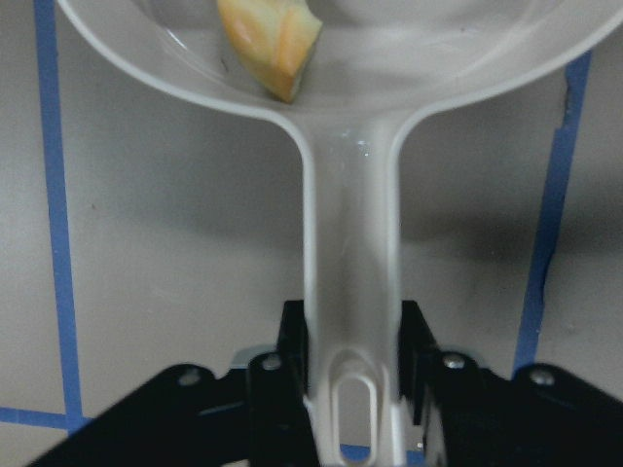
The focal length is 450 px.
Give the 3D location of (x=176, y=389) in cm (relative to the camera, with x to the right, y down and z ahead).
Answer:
(-3.0, 3.4, 9.8)

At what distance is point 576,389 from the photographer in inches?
3.86

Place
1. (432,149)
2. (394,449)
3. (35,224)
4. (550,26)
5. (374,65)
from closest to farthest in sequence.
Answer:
(394,449) < (550,26) < (374,65) < (432,149) < (35,224)

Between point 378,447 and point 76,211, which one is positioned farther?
point 76,211

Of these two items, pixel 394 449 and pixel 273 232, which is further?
pixel 273 232

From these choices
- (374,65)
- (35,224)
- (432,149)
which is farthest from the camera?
(35,224)

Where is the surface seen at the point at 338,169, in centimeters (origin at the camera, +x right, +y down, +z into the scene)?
(0.8, -2.2, 15.8)

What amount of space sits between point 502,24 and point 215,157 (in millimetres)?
137

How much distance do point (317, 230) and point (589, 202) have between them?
0.454ft

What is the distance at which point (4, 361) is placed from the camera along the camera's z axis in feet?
0.80

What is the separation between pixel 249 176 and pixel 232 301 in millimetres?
64

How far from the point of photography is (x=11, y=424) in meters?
0.25

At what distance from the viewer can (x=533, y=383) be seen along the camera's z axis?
0.10m

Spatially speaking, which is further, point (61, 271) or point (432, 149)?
point (61, 271)

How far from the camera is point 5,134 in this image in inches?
8.80

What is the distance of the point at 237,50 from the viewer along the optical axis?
0.574ft

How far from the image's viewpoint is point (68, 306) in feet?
0.77

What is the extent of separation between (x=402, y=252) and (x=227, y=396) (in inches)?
5.29

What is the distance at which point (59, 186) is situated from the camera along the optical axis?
22.6 centimetres

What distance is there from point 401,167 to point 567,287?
0.10m

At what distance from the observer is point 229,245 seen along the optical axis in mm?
224

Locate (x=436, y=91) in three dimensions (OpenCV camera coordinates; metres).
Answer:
(0.048, -0.056, 0.178)

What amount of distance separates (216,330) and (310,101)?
124 millimetres
